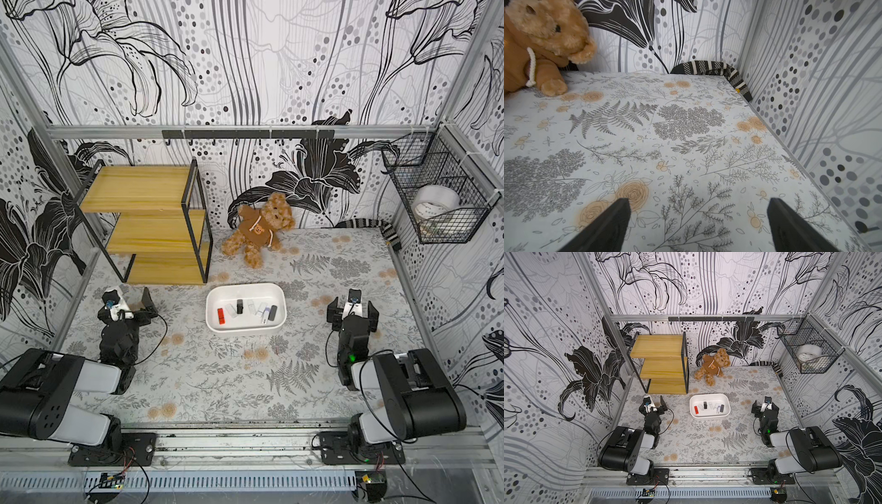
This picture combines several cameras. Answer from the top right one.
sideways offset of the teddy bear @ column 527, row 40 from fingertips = left by 13 inches
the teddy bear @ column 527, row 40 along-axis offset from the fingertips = 10 inches
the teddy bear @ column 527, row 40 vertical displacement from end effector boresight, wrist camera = up by 3 inches
